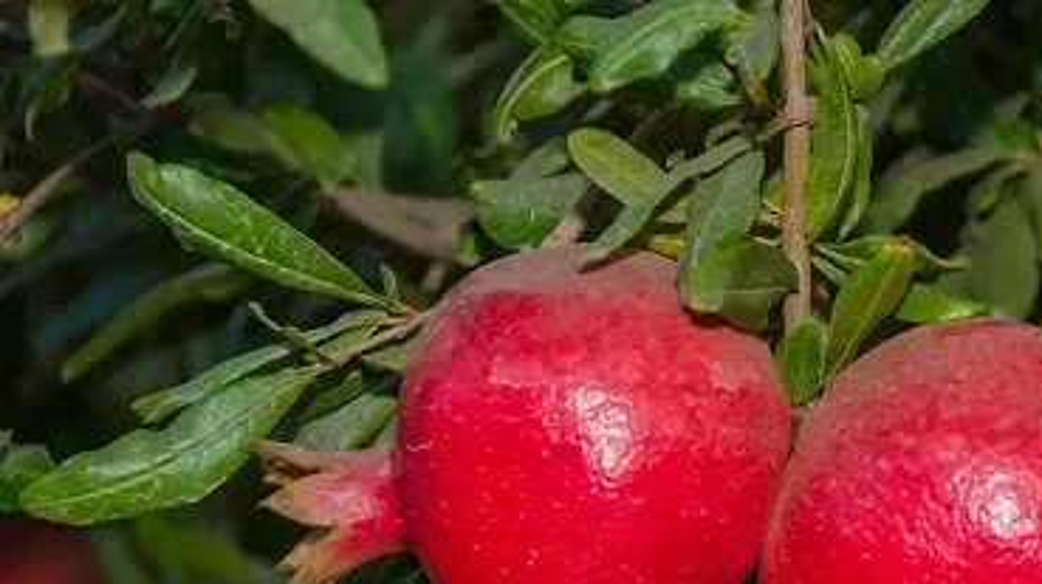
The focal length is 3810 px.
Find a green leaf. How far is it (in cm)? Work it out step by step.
Pixel: (168, 458)
Edges: (35, 514), (312, 376)
Size in the image = √((312 − 35)² + (514 − 376)²) = 309 px
Actual size ≈ 5.6 cm
Distance = focal length × actual size / size in the image = 3810 × 5.6 / 309 = 69.0 cm
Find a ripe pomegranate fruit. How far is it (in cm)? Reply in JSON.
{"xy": [998, 574], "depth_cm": 62.8}
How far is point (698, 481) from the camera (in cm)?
64.3
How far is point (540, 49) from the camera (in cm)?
72.5
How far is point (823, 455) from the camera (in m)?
0.645
